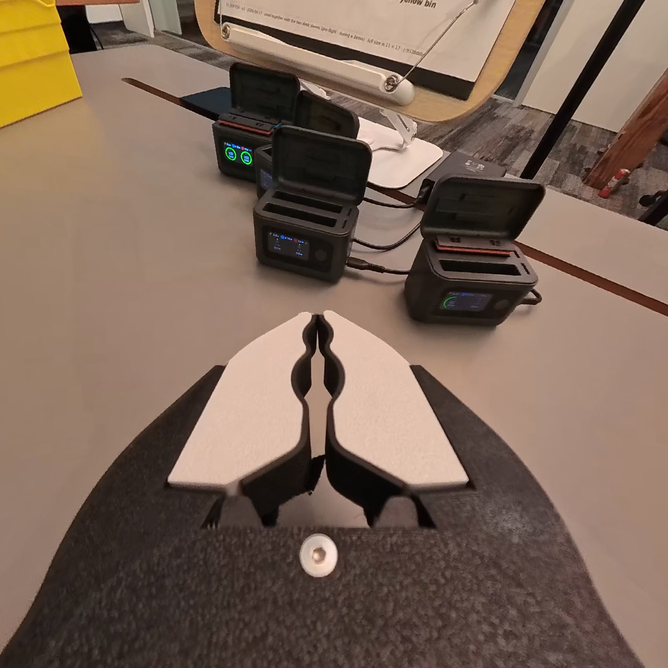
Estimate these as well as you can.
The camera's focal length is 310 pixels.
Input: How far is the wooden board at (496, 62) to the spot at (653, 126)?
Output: Around 240.0 cm.
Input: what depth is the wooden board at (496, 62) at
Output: Around 24.7 cm.
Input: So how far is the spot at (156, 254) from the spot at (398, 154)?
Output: Around 33.8 cm.
